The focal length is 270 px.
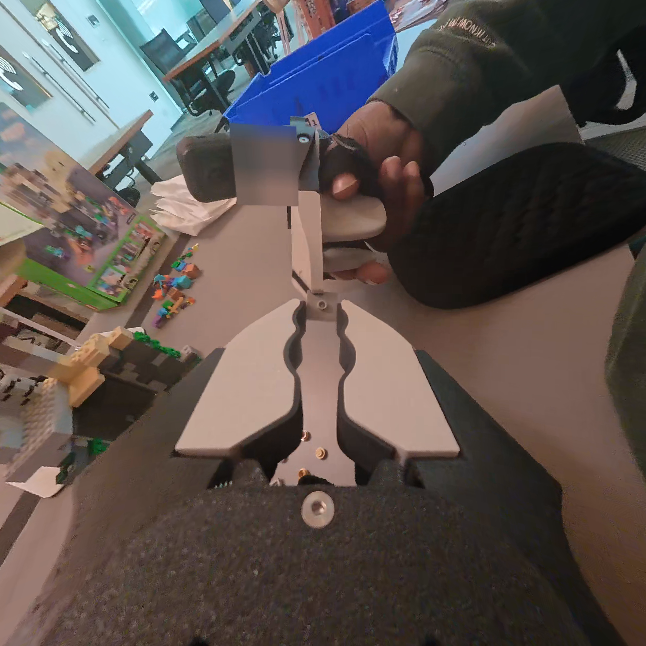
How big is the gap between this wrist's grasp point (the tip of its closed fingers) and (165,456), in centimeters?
9.8

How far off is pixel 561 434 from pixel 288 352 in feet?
0.558

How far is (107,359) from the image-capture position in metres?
0.250

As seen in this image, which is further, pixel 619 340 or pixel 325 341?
pixel 325 341

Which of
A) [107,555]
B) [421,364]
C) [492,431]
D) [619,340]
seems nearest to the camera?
[107,555]

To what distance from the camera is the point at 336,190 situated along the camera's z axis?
153 millimetres

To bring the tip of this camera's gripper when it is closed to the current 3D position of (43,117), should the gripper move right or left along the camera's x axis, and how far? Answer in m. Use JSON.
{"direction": "left", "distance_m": 3.700}

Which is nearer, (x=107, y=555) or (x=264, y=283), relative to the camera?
(x=107, y=555)

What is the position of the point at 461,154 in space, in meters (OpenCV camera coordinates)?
(0.161, -0.196, 0.315)

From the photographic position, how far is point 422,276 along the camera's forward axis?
0.233 m

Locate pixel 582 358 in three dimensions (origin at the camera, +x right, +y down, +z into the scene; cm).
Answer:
(16.2, 2.2, 16.9)

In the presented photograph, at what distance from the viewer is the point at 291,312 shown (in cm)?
11.4

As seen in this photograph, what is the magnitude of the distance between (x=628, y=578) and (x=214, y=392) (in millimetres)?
198

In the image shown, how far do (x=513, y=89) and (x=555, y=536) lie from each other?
304mm

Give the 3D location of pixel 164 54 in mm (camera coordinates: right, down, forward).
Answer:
(-1657, -2804, 2826)

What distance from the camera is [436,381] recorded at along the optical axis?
8.2 centimetres

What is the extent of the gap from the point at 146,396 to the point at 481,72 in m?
0.433

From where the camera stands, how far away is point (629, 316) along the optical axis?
0.148 meters

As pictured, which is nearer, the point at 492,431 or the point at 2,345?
the point at 492,431

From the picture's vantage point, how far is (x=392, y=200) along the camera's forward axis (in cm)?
19.0

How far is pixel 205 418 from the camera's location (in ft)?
0.228

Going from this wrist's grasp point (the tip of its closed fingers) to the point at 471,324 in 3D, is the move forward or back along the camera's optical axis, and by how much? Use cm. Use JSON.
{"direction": "forward", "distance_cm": 6.6}

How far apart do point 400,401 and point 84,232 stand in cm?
60.4

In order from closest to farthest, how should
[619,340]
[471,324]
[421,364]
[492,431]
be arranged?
[492,431] < [421,364] < [619,340] < [471,324]

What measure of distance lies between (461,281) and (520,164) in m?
0.133

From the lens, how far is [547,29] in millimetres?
196

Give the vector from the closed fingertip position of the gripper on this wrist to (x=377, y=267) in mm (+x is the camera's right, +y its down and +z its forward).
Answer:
(37, -27, 37)
